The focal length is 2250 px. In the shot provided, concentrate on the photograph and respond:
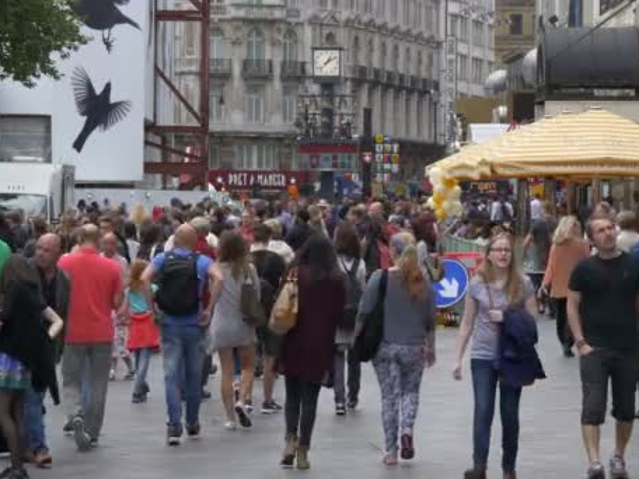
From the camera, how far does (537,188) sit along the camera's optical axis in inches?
2025

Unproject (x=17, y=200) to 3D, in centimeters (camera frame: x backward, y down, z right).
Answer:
(-4619, -79, -621)

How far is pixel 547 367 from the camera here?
2346 centimetres

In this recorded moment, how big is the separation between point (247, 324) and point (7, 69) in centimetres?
2511

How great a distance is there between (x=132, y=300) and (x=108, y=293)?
16.2ft

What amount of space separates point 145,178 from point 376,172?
306 inches

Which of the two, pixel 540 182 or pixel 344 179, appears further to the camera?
pixel 344 179

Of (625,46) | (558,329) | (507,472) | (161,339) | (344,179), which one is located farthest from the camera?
(344,179)

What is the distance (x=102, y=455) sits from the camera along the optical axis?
15.8 m

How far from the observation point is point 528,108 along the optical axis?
64434 millimetres

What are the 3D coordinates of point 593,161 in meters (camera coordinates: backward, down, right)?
(-28.91, -1.00, 3.52)

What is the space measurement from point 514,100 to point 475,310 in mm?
51107

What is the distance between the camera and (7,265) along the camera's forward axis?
566 inches

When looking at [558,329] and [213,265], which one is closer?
[213,265]

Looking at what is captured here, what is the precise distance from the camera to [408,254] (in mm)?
15194

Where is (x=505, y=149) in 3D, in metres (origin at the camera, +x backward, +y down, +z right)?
(-30.02, -1.21, 2.48)

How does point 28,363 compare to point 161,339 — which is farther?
point 161,339

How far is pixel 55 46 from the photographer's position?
136 ft

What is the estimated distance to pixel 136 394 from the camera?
65.5 ft

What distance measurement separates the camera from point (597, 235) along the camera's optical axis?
45.4 feet

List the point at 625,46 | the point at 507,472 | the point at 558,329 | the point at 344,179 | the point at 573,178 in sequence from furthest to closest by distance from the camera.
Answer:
the point at 344,179
the point at 625,46
the point at 573,178
the point at 558,329
the point at 507,472

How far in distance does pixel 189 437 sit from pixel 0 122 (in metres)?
33.5

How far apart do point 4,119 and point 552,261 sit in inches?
1133
